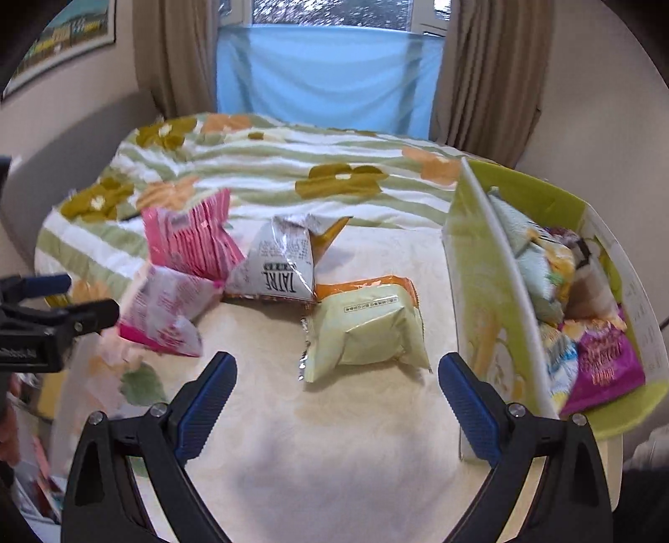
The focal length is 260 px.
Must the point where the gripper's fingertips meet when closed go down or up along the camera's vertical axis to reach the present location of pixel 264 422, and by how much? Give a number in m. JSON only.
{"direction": "down", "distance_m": 0.075}

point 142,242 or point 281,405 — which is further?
point 142,242

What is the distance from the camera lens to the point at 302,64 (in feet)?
3.168

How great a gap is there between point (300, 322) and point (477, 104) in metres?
1.354

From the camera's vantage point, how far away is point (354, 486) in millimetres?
154

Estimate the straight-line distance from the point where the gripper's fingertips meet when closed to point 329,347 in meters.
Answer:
0.059

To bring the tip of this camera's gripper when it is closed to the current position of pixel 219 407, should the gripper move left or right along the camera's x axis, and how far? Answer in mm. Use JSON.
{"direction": "left", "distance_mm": 47}

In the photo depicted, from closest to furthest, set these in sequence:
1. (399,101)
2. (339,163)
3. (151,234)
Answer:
(151,234)
(339,163)
(399,101)

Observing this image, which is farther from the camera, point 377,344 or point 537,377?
point 377,344

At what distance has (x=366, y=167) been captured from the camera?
0.762 meters

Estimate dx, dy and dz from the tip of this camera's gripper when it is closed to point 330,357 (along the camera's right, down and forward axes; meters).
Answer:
(-0.004, 0.018, 0.058)

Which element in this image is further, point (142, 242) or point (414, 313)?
point (142, 242)

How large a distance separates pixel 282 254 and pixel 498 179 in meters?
0.272

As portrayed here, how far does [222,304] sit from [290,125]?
1083 millimetres

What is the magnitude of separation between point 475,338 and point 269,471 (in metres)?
0.199

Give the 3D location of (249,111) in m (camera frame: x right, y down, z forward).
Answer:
(-0.487, -1.004, 1.186)

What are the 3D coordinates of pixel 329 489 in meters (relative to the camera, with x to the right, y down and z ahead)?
(-0.003, 0.158, 0.151)

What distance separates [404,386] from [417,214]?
537 millimetres

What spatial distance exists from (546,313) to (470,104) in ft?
4.168

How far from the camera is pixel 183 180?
2.478 ft

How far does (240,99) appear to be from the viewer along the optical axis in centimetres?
112.2

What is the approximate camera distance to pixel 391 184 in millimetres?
725

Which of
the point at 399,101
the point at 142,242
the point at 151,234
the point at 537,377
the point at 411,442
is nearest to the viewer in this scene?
the point at 537,377

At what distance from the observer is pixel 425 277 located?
0.288 metres

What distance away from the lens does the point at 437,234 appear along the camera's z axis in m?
0.341

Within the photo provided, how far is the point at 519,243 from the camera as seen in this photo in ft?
0.510

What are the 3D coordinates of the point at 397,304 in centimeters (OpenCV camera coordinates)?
(4.8, 1.5, 19.0)
